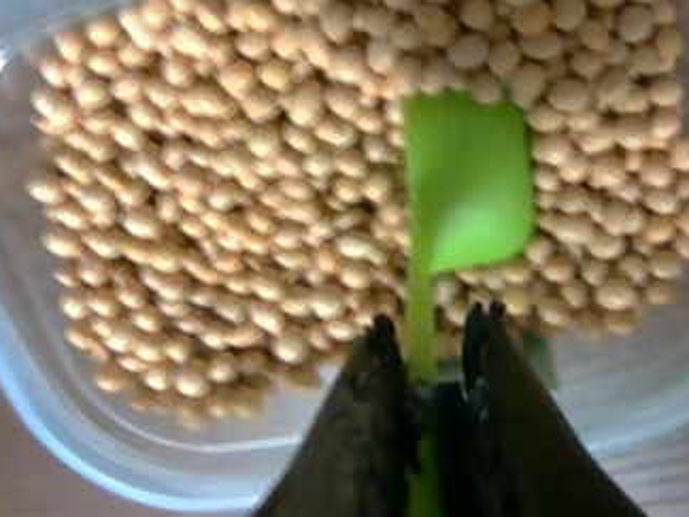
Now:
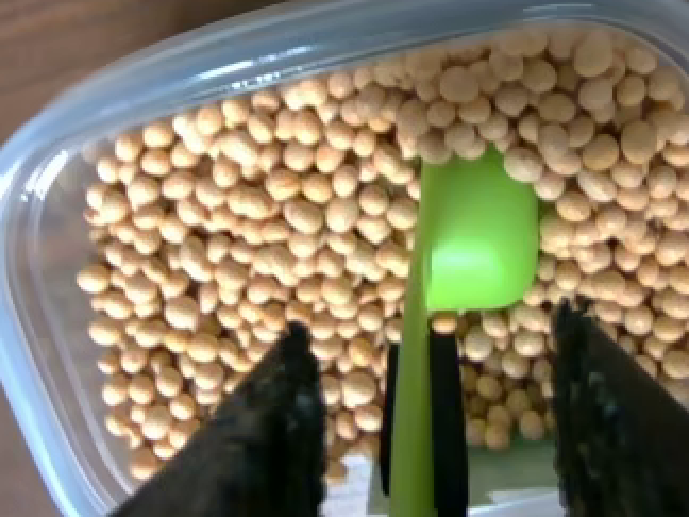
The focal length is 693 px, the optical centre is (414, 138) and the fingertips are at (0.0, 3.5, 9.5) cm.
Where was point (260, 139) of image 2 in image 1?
[211, 28]
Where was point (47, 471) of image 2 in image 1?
[10, 386]
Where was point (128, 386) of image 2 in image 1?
[91, 299]
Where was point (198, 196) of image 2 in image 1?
[151, 97]
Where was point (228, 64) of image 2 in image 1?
out of view
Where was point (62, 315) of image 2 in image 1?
[15, 227]
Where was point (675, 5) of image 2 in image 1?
out of view
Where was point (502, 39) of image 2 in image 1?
out of view
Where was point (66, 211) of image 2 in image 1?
[12, 117]
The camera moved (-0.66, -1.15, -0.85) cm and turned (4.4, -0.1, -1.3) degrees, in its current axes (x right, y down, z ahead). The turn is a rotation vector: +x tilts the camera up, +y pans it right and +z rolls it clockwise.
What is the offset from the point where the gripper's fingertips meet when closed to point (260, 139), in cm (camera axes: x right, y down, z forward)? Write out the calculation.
Same point in image 1: (211, 28)
Lens distortion: small
Corrected for the turn = (211, 28) rotated by (-4.4, 0.1, 1.3) degrees = (216, 78)
Disparity in y = 78 − 139 = -61 px
Pixels from centre = 78 − 138 = -60 px
Depth = (focal length × move down − pixels from centre × move ahead) / disparity = (693 × (-1.15) − (-60) × (-0.85)) / (-61) = (-796.95 − 51) / (-61) = -847.95 / (-61) = 13.9 cm
Right of the camera = (x − centre x) × depth / focal length = (260 − 414) × 13.9 / 693 = -3.1 cm
Down from the camera = (y − centre y) × depth / focal length = (139 − 138) × 13.9 / 693 = 0.0 cm
Offset = (right, down, depth) − fingertips = (-3.1, 0.0, 13.9) − (0.0, 3.5, 9.5) = (-3.1, -3.5, 4.4) cm
Is that point where the fingertips would close? no
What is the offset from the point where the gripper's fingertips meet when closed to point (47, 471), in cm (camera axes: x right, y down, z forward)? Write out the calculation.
Same point in image 1: (10, 386)
Lens distortion: small
Corrected for the turn = (10, 386) rotated by (-4.4, 0.1, 1.3) degrees = (-7, 438)
Disparity in x = -7 − 47 = -54 px
Pixels from centre = -7 − 414 = -421 px
Depth = (focal length × move right − pixels from centre × move ahead) / disparity = (693 × (-0.66) − (-421) × (-0.85)) / (-54) = (-457.38 − 357.85) / (-54) = -815.23 / (-54) = 15.1 cm
Right of the camera = (x − centre x) × depth / focal length = (47 − 414) × 15.1 / 693 = -8.0 cm
Down from the camera = (y − centre y) × depth / focal length = (471 − 138) × 15.1 / 693 = 7.3 cm
Offset = (right, down, depth) − fingertips = (-8.0, 7.3, 15.1) − (0.0, 3.5, 9.5) = (-8.0, 3.8, 5.6) cm
Is that point where the fingertips would close? no
